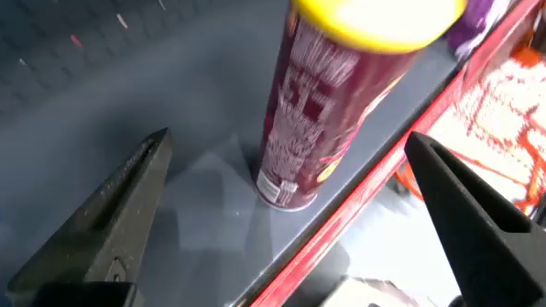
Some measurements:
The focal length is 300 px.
Need depth of pixel (52, 137) from the camera. Use cm. Answer in JSON.
Answer: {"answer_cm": 25.9}
In terms of distance to the camera, which is greater: pixel (9, 140) or pixel (393, 162)? Answer in JSON.
Answer: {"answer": "pixel (393, 162)"}
Work out which of pixel (267, 255) and pixel (543, 266) is closer to the camera. Answer in JSON.
Answer: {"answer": "pixel (543, 266)"}
How far is pixel (70, 290) from where the picture was taken? Use cm. Answer in JSON.
Answer: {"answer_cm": 5.8}
Tell me the distance from the viewpoint to pixel (236, 113). Use cm. Answer in JSON.
Answer: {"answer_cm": 30.8}
Tell me the distance between pixel (52, 137) and pixel (543, 266). Use cm. Answer in JSON.
Answer: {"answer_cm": 32.5}
